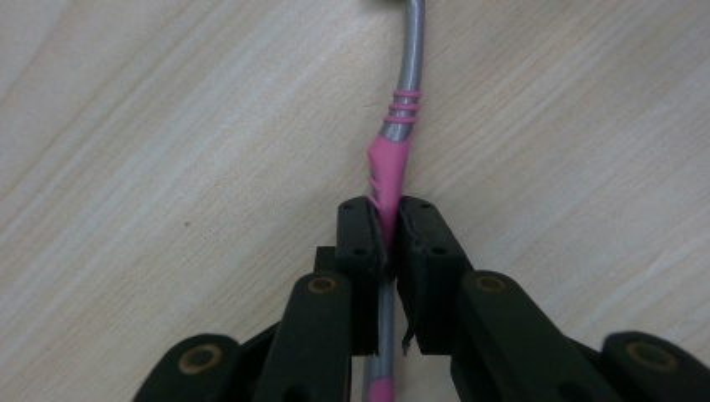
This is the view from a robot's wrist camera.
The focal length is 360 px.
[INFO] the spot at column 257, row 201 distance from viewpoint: 4.4 in.
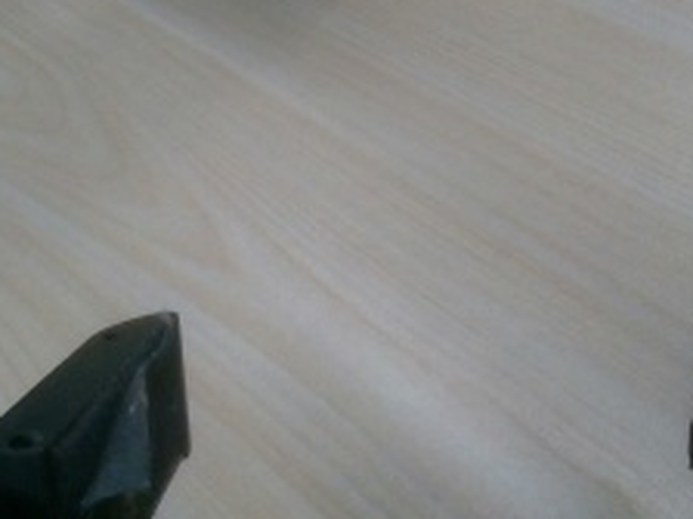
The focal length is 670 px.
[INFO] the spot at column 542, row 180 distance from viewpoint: 6.6 in.
